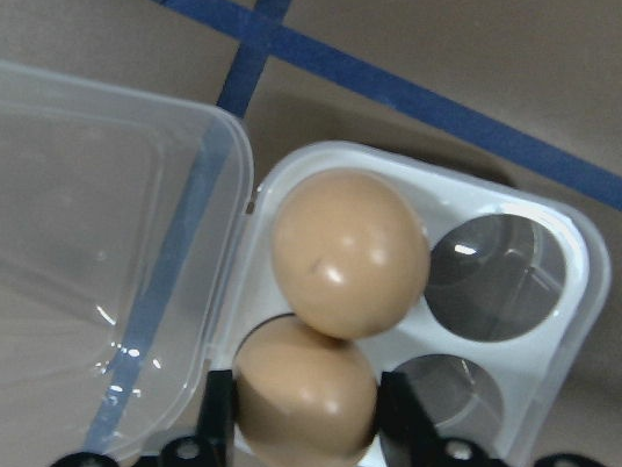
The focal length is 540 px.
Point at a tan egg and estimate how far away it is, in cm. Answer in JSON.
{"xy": [305, 397], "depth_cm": 13.6}
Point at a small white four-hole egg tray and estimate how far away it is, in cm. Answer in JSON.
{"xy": [564, 336], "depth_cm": 15.9}
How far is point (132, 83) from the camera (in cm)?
17.8
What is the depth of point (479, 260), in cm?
18.0
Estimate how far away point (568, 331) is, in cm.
15.8
